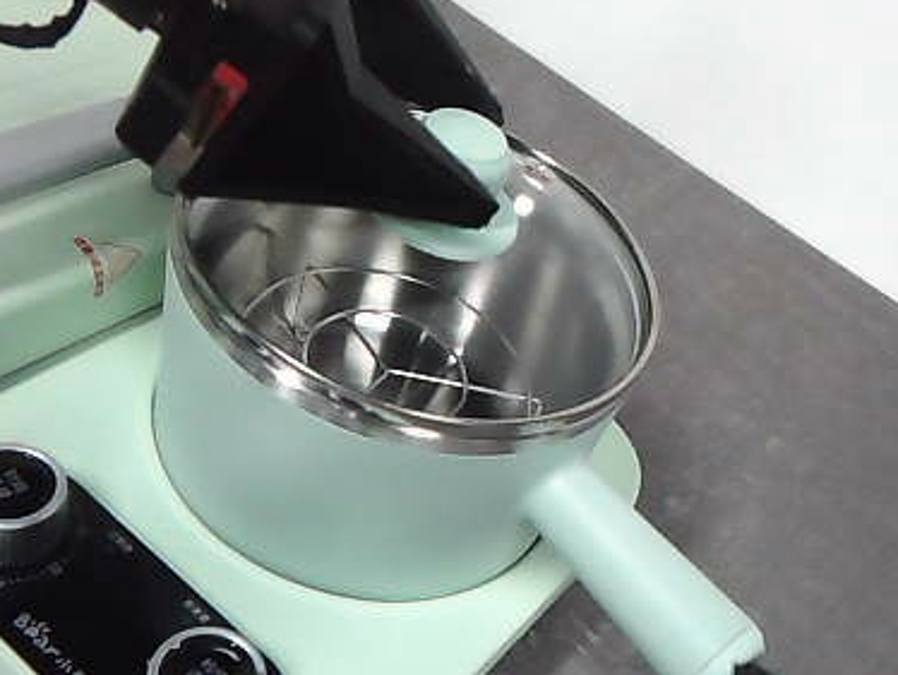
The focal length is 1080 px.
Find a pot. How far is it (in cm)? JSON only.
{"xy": [385, 404], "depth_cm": 29.4}
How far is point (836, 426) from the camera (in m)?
0.597
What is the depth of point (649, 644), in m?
0.320
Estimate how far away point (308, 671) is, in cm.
33.6
